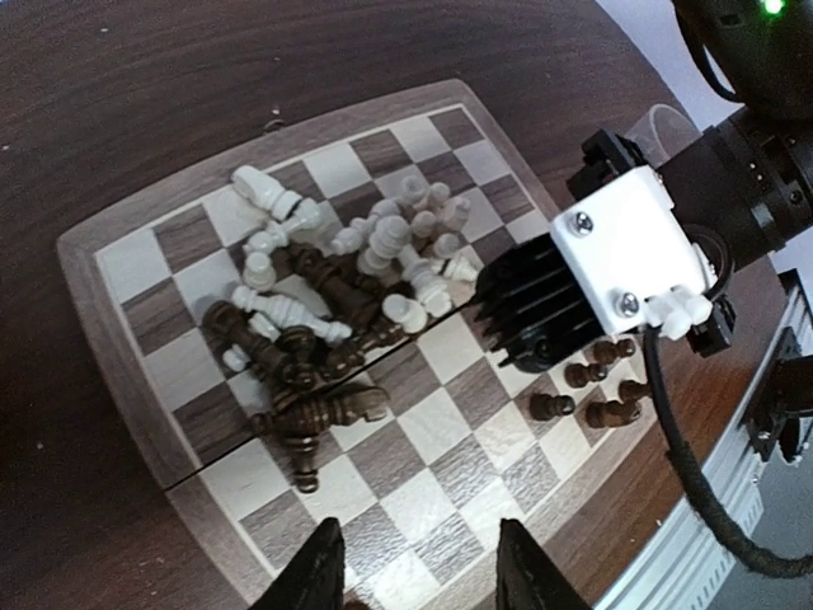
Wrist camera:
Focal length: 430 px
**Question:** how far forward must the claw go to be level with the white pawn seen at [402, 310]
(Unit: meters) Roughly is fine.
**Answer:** 0.11

